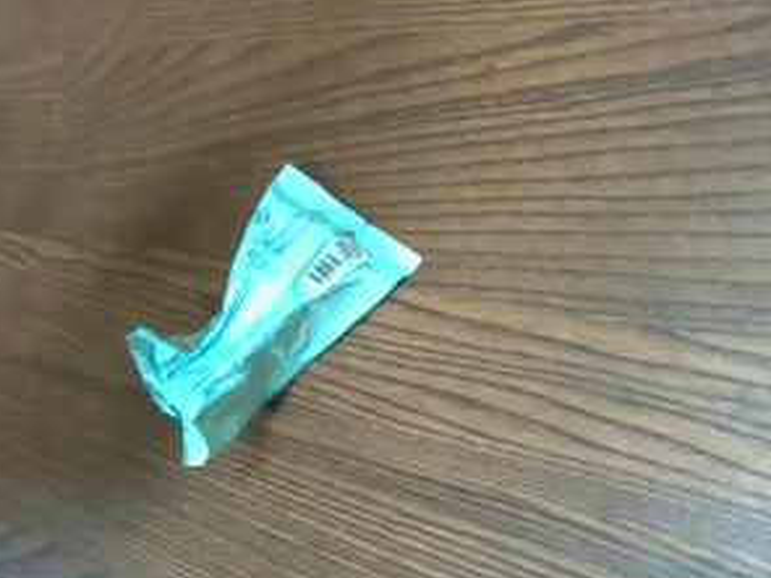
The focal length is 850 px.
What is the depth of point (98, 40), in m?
0.532
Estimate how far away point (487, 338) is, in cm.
33.7
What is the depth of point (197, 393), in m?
0.361
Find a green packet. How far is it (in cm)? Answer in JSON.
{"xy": [320, 268], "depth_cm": 35.2}
